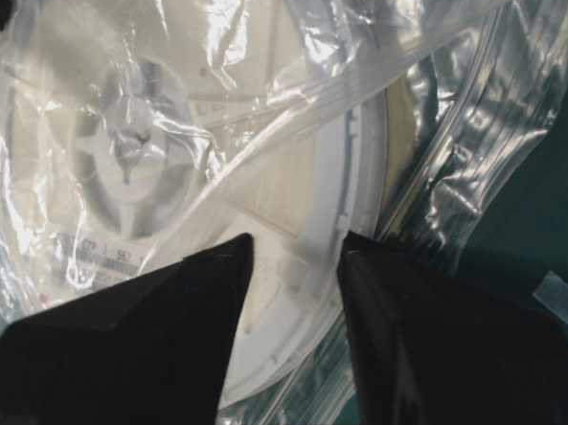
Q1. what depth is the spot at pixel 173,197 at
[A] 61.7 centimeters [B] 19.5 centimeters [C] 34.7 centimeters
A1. [B]

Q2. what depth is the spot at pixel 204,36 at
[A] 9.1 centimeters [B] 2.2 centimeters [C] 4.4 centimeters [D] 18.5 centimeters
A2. [D]

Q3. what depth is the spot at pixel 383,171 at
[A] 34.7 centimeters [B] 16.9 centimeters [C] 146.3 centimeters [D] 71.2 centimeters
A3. [B]

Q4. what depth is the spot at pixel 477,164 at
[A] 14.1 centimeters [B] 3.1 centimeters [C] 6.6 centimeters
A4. [A]

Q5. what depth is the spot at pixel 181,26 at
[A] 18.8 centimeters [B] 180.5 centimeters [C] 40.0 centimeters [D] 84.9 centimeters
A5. [A]

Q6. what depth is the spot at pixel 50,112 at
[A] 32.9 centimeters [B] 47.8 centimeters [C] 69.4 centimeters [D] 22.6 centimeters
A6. [D]

